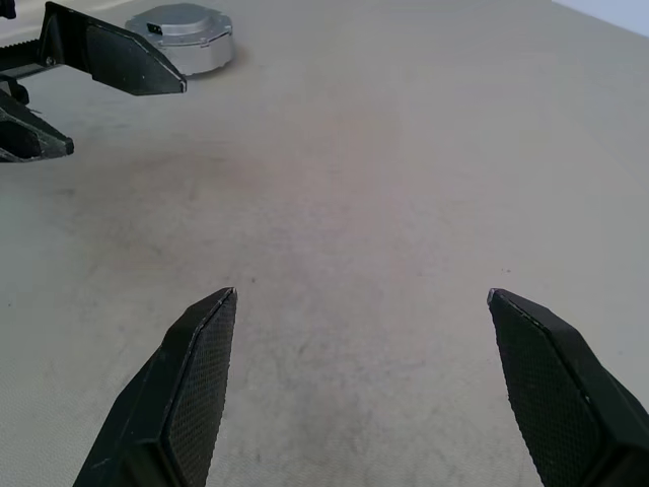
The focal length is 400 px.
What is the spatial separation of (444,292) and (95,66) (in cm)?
19.8

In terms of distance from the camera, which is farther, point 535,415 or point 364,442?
point 364,442

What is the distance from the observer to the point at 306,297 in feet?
0.620

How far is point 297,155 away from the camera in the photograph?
0.276 metres

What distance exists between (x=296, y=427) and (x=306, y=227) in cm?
10.9

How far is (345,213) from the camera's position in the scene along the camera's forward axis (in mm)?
234

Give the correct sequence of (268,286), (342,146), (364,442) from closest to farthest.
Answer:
(364,442) → (268,286) → (342,146)

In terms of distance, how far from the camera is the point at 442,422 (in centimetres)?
15.0

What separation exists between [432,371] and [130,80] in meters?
0.188

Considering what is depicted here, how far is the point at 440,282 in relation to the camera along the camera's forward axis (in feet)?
0.651

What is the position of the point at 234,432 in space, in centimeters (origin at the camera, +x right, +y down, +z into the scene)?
(-3.1, 6.9, 14.5)

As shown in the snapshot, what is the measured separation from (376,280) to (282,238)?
5.6 centimetres

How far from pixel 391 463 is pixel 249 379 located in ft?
0.200

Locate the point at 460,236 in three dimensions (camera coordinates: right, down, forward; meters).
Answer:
(0.078, -0.004, 0.222)

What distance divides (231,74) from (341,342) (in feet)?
0.985

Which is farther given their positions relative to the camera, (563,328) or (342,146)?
(342,146)

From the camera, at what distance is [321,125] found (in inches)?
12.14

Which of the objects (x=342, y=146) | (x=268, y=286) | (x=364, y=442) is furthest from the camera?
(x=342, y=146)

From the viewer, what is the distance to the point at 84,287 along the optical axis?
0.622 ft

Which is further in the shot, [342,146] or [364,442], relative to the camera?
[342,146]

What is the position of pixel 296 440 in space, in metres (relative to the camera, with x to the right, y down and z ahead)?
(-0.008, 0.071, 0.144)

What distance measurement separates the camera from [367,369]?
0.539 ft

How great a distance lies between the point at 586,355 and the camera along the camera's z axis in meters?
0.073
